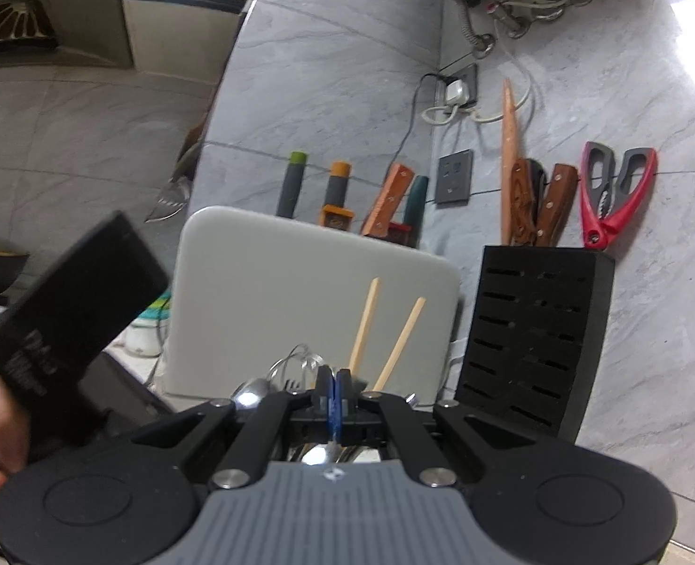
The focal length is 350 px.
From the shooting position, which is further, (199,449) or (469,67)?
(469,67)

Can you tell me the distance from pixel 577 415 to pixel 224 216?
0.424 metres

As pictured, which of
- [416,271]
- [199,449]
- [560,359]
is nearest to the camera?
[199,449]

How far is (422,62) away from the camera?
2.000 feet

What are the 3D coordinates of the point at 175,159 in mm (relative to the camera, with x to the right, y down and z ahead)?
(-484, -352, 870)

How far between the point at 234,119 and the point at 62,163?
704mm

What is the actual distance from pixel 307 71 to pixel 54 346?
58.1 cm

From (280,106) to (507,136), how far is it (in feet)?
1.131

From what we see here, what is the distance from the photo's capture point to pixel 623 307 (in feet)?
0.913

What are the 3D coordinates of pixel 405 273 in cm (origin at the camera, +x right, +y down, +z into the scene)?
(7.4, -1.2, 44.6)

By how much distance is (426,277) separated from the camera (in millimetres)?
461

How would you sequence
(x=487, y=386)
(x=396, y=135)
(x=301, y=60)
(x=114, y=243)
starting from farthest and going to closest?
(x=396, y=135) > (x=301, y=60) > (x=487, y=386) > (x=114, y=243)

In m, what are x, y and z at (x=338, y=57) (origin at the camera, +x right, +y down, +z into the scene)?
(-0.012, -0.404, 0.539)

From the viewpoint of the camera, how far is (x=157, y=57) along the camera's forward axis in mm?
727

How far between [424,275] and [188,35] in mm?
787

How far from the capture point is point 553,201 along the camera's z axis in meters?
0.358

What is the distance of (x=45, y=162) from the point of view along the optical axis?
70.3cm

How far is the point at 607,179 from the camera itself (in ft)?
0.967

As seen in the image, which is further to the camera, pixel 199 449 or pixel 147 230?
pixel 147 230

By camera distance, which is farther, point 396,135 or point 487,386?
point 396,135

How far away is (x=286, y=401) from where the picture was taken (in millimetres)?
95

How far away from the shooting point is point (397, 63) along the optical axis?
1.926 feet

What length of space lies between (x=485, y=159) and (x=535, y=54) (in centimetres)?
20.2
